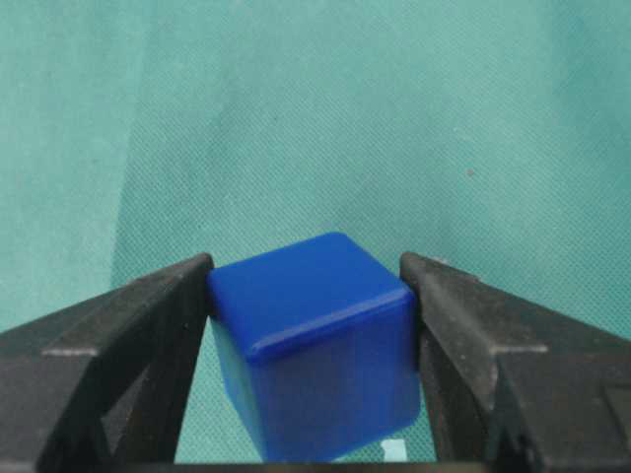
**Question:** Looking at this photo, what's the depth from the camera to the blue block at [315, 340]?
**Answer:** 12 cm

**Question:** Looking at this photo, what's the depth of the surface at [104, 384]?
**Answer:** 9 cm

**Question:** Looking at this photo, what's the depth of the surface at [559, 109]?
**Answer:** 22 cm

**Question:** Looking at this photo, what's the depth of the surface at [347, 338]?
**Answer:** 12 cm

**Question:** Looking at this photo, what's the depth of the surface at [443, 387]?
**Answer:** 13 cm

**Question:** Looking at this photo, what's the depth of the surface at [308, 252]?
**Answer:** 14 cm

